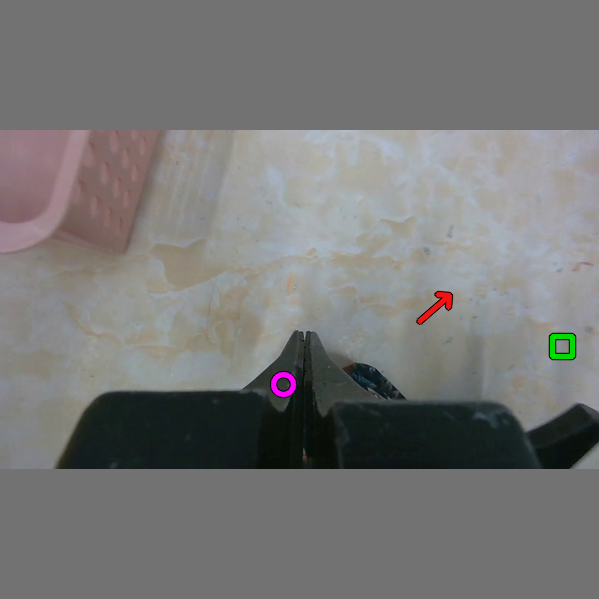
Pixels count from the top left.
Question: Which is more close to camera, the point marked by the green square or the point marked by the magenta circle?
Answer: the point marked by the magenta circle

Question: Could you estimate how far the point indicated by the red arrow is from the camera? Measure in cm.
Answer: approximately 22.6 cm

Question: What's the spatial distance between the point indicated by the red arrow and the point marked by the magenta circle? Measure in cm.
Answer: approximately 18.3 cm

